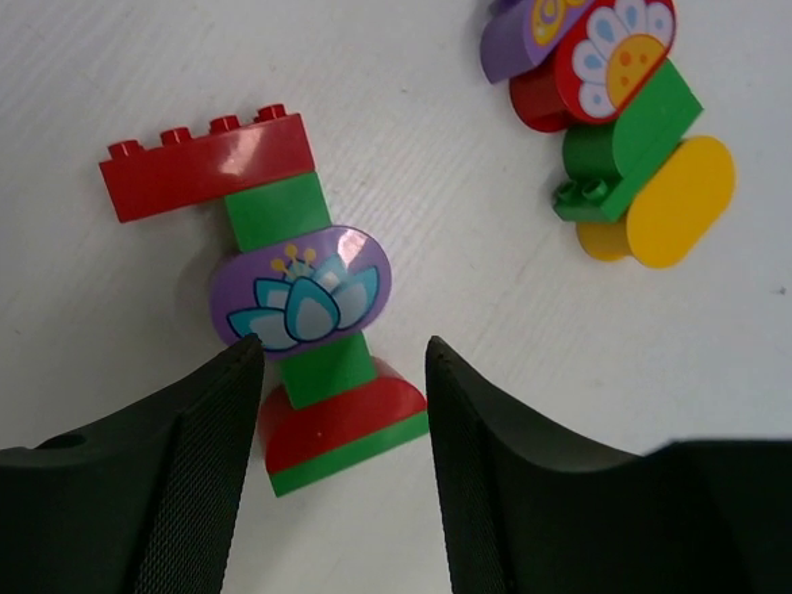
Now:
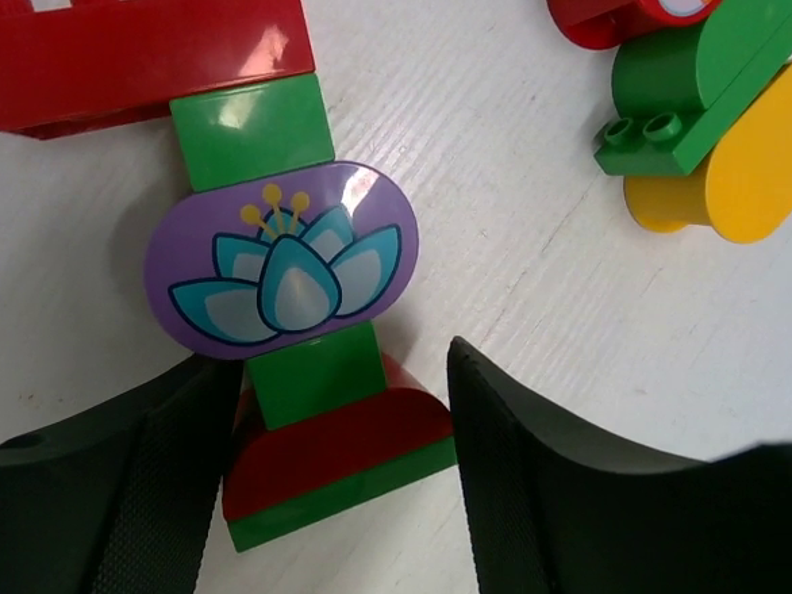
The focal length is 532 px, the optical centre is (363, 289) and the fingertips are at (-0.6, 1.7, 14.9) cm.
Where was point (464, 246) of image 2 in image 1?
[458, 276]
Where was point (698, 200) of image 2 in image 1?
[624, 239]
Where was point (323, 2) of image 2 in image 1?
[356, 113]
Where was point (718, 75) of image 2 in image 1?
[629, 154]
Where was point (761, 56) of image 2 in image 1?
[660, 140]
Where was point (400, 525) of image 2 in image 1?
[391, 476]
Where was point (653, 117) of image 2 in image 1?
[589, 181]
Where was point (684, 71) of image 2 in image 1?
[606, 151]
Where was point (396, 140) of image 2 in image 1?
[408, 202]
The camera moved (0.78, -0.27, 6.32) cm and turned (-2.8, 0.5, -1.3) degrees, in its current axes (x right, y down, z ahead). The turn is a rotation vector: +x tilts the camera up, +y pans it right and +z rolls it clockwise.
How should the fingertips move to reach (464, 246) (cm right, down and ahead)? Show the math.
Same point in image 1: (458, 276)
Lens distortion: small
With the camera's turn undone = (458, 276) rotated by (2.8, -0.5, 1.3) degrees = (454, 252)
Disparity in x = 454 - 464 = -10 px
Pixels from centre = 454 - 363 = 91 px
Depth = (focal length · move right - pixels from centre · move ahead) / disparity = (532 · 0.78 - 91 · 6.32) / (-10) = (414.96 - 575.12) / (-10) = -160.16 / (-10) = 16.0 cm
Right of the camera = (x - centre x) · depth / focal length = (464 - 363) · 16.0 / 532 = 3.0 cm
Down from the camera = (y - centre y) · depth / focal length = (246 - 289) · 16.0 / 532 = -1.3 cm
Offset = (right, down, depth) - fingertips = (3.0, -1.3, 16.0) - (-0.6, 1.7, 14.9) = (3.6, -3.0, 1.1) cm
Is that point where the fingertips would close? no
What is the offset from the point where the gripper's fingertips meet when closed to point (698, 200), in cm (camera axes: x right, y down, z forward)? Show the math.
Same point in image 1: (624, 239)
Lens distortion: small
With the camera's turn undone = (624, 239) rotated by (2.8, -0.5, 1.3) degrees = (621, 219)
Disparity in x = 621 - 698 = -77 px
Pixels from centre = 621 - 363 = 258 px
Depth = (focal length · move right - pixels from centre · move ahead) / disparity = (532 · 0.78 - 258 · 6.32) / (-77) = (414.96 - 1630.56) / (-77) = -1215.6 / (-77) = 15.8 cm
Right of the camera ≈ 10.1 cm
Down from the camera ≈ -2.7 cm
Offset = (right, down, depth) - fingertips = (10.1, -2.7, 15.8) - (-0.6, 1.7, 14.9) = (10.7, -4.4, 0.9) cm
Is that point where the fingertips would close? no
